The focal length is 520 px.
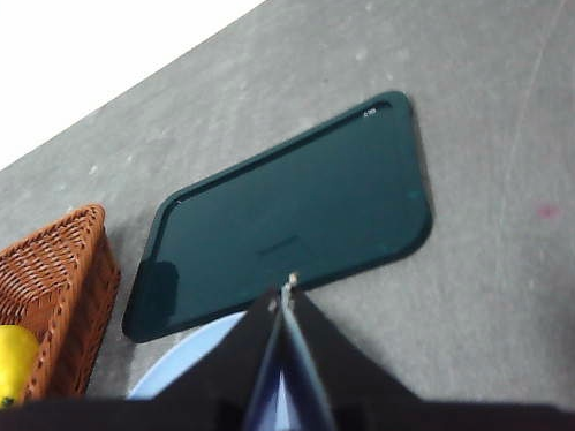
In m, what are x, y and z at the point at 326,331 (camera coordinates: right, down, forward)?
(0.008, 0.023, 0.104)

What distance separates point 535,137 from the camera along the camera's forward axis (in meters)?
0.316

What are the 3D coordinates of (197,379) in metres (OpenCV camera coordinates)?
(-0.015, 0.027, 0.085)

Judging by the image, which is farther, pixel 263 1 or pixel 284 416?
pixel 263 1

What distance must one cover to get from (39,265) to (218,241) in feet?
0.712

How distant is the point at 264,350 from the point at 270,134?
1.361 feet

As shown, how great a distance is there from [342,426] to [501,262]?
9.31 inches

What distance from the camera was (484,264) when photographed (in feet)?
0.938

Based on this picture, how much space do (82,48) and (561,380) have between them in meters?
0.796

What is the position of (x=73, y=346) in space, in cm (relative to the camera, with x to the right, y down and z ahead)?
(-16.1, 9.8, 39.4)

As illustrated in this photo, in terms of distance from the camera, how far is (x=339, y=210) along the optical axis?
0.368 m

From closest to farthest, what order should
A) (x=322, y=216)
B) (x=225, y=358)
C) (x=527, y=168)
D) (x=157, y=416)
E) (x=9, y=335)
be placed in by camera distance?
(x=157, y=416) < (x=225, y=358) < (x=527, y=168) < (x=322, y=216) < (x=9, y=335)

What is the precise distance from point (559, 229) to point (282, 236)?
18.3 centimetres

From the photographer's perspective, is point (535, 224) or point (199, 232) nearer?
point (535, 224)

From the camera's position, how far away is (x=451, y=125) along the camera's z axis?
1.193 feet

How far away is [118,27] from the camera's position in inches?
30.58

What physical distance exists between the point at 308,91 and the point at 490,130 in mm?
210

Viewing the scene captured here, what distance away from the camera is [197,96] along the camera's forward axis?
0.663 meters

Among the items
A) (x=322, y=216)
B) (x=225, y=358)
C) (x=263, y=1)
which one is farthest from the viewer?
(x=263, y=1)

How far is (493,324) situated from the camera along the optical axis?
26.3 centimetres

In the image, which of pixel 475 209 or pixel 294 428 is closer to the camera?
pixel 294 428

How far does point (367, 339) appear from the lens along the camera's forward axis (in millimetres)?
301

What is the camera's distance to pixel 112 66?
2.709 ft
